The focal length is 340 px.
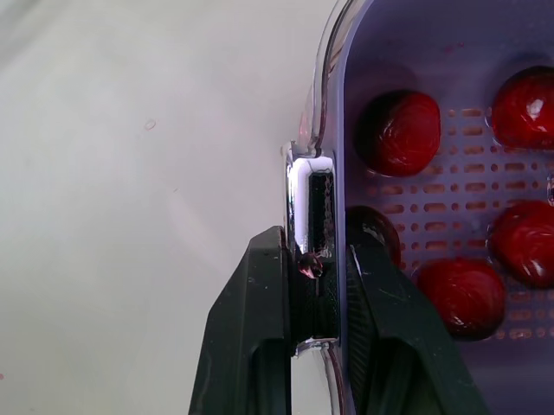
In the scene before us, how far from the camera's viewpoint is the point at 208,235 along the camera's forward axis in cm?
14.1

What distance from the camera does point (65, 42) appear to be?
136mm

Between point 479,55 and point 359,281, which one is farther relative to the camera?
point 479,55

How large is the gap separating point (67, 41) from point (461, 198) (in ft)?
0.553

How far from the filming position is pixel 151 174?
0.457ft

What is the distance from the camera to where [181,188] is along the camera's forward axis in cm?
14.0

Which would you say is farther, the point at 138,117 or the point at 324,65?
the point at 138,117

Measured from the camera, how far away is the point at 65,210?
0.137 metres

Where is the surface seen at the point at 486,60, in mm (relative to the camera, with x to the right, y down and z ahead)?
(74, -53, 118)

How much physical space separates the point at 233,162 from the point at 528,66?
0.376 ft

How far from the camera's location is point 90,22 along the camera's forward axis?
0.450 ft

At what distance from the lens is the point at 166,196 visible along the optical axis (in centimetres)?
14.0

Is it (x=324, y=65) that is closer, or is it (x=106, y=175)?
(x=324, y=65)

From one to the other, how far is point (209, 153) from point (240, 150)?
13 millimetres

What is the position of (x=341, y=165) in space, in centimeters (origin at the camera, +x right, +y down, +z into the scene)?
(1.4, -1.0, 7.4)

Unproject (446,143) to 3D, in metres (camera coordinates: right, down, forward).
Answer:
(0.063, -0.025, 0.127)

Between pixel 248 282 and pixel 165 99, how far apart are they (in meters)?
0.102

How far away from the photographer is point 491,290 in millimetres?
112

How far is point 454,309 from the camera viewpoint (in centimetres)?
11.1

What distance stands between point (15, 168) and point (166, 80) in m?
0.070

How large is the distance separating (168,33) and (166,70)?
0.051 ft
